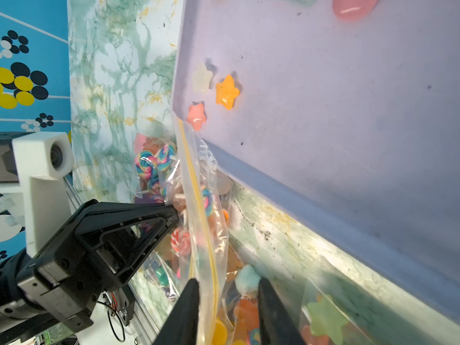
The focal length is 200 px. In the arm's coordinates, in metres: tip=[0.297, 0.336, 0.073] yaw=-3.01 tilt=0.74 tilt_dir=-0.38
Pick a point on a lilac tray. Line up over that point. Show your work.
Lilac tray: at (359, 130)
Going straight down, the gripper lands at: (280, 241)
Offset right in the picture ≈ 0.043 m
Offset up in the picture ≈ 0.071 m
Picture right, in the arm's axes = (cos(yaw), sin(yaw)) = (cos(-3.01), sin(-3.01)) = (-0.991, -0.131)
Picture up, in the arm's axes = (-sin(yaw), cos(yaw)) = (0.131, -0.991)
Move = offset right · picture right + offset up · picture up = 0.043 · (-0.991, -0.131) + 0.071 · (0.131, -0.991) = (-0.033, -0.076) m
New position = tip + move = (0.297, 0.336) + (-0.033, -0.076) = (0.264, 0.260) m
Length of the move = √((-0.033)² + (-0.076)²) = 0.083 m
Lined up already (within 0.02 m)? 0.083 ≥ 0.02, so no
